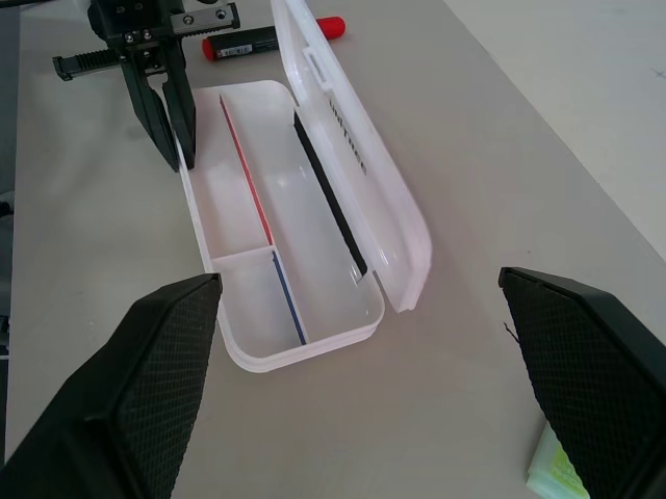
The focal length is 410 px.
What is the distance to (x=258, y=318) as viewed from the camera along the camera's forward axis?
220 millimetres

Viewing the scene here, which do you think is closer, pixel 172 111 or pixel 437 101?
pixel 172 111

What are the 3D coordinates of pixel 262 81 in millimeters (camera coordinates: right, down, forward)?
(-48, -126, 307)

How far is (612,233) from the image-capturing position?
0.841 ft

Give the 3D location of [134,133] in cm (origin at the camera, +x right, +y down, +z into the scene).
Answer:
(-13.5, -8.1, 28.5)

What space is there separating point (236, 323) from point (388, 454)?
99mm

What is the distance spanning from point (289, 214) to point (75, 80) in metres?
0.20

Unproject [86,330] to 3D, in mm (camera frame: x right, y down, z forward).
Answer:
(-129, 44, 218)

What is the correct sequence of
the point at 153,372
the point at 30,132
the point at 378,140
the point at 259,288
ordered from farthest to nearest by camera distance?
the point at 30,132
the point at 259,288
the point at 378,140
the point at 153,372

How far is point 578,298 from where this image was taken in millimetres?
73

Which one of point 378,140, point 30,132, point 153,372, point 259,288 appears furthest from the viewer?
point 30,132

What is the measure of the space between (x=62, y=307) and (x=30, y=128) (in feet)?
0.47

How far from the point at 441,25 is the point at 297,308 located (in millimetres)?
296

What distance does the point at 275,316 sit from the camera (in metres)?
0.22

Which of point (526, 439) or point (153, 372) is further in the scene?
point (526, 439)

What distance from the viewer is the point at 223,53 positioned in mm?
324

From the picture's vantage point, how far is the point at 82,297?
227 millimetres

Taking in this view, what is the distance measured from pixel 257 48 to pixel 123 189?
16.0cm

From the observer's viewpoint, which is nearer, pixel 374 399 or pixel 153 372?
pixel 153 372

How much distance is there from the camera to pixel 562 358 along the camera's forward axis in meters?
0.08

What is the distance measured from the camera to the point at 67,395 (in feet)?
0.19

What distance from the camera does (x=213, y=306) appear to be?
9.7cm

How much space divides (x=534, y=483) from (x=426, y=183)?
175mm
